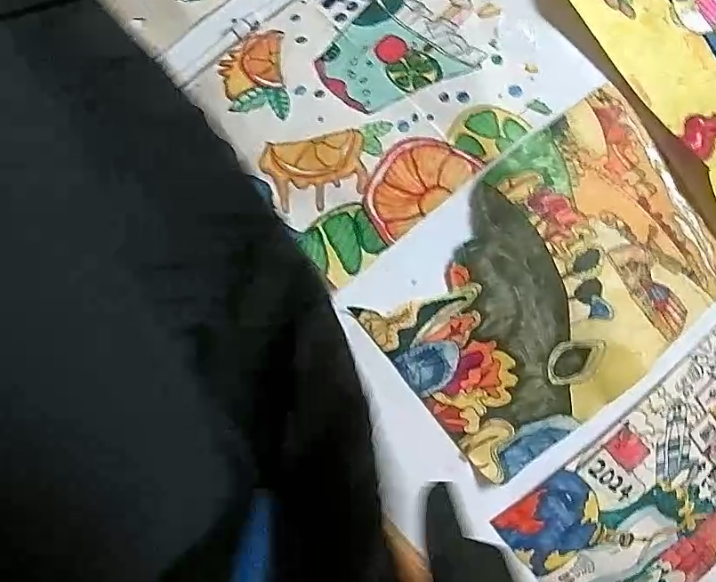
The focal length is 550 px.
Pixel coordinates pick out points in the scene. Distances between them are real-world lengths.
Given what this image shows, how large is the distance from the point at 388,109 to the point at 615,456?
1.363 ft

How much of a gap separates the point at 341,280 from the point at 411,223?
85 millimetres

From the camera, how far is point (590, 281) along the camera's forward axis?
50.2cm

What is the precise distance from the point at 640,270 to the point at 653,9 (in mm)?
296

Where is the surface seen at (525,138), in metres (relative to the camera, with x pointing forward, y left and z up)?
(0.504, -0.161, 0.151)

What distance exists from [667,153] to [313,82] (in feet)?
1.20

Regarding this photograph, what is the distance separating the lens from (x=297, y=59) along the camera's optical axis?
515mm

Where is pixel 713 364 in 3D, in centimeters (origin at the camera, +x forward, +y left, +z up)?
(49.8, -38.3, -6.7)

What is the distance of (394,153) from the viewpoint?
514 mm

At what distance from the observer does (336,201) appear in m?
0.52

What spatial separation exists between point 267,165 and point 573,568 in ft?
1.73

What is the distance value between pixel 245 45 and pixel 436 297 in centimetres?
31.9

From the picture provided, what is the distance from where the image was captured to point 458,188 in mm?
511

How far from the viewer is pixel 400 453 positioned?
0.52m

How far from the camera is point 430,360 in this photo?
518 millimetres

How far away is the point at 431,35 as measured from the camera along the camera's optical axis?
508 millimetres

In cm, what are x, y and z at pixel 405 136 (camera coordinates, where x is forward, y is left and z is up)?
(51.3, -4.5, 14.9)

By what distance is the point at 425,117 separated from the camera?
51.1cm
